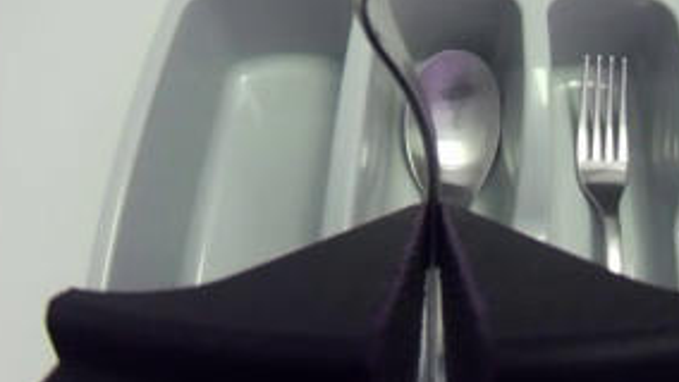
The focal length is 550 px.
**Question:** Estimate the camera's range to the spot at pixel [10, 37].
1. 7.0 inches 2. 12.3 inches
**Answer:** 2

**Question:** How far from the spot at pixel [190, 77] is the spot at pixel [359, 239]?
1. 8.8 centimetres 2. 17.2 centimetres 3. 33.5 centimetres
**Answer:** 2

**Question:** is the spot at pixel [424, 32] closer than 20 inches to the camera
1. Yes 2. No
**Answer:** 1

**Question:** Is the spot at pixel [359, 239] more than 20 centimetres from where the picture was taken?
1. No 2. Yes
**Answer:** 1

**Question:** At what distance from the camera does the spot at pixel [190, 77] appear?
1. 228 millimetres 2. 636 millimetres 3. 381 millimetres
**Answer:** 1

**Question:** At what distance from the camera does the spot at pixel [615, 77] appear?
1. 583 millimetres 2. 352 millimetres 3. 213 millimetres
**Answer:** 3

